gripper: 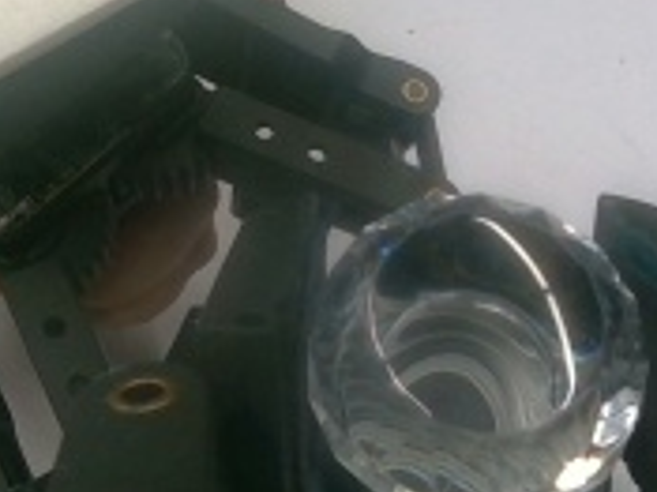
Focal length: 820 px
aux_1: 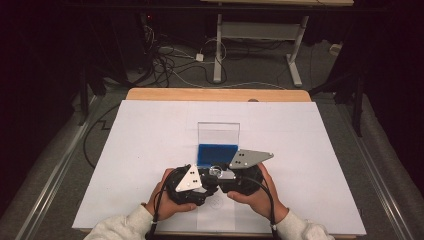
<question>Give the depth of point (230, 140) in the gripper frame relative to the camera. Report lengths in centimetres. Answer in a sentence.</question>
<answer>Point (230, 140) in the gripper frame sits about 14.5 centimetres away.</answer>
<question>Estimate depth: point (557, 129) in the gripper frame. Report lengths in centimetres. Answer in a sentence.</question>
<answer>Its depth is about 31.8 centimetres.</answer>
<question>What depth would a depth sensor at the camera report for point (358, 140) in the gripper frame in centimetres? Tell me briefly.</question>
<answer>Around 16.0 centimetres.</answer>
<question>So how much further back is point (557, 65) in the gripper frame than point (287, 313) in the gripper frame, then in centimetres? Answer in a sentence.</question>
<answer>Point (557, 65) in the gripper frame sits 26.7 centimetres further back.</answer>
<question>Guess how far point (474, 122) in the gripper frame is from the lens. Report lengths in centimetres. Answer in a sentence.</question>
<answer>I'd say 32.8 centimetres.</answer>
